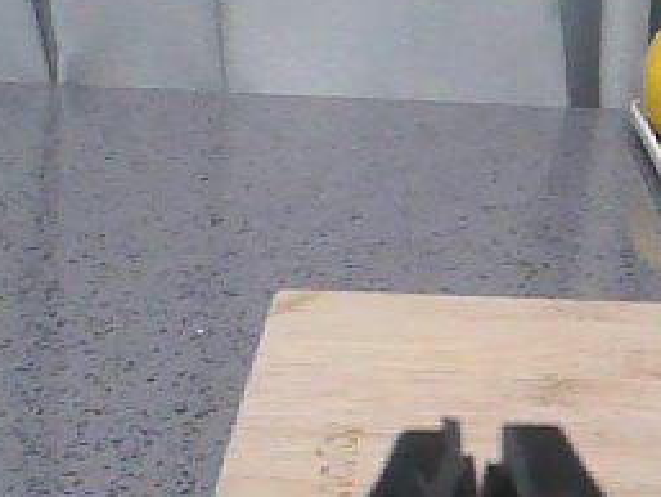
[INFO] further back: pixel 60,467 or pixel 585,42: pixel 585,42
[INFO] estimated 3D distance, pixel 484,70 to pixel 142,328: 33.8 cm
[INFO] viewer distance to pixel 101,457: 32.7 cm
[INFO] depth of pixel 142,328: 40.1 cm
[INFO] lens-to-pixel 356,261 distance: 45.8 cm
